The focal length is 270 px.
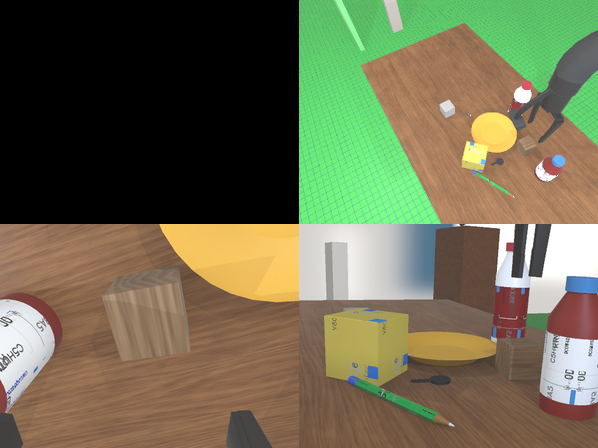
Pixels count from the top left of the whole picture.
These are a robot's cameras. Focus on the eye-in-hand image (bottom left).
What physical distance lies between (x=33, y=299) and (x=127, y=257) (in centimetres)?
7.3

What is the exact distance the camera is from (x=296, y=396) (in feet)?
0.710

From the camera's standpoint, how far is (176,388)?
223 millimetres

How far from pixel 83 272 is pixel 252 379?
0.493 feet

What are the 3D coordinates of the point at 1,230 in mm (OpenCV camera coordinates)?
(-97, -69, 180)

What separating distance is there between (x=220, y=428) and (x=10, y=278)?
8.05 inches

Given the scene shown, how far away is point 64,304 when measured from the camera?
199mm

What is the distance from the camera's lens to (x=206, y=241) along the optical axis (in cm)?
15.9

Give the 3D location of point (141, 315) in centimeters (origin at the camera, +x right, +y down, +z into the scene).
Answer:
(-0.5, -1.1, 15.2)

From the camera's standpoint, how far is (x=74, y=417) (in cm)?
24.8

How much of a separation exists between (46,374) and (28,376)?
0.068 metres

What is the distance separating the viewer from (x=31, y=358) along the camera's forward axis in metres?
0.165

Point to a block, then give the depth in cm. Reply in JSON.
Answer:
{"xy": [148, 314], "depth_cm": 15.1}

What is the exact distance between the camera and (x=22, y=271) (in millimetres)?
191

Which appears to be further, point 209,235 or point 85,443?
point 85,443

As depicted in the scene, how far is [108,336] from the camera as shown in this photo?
208mm
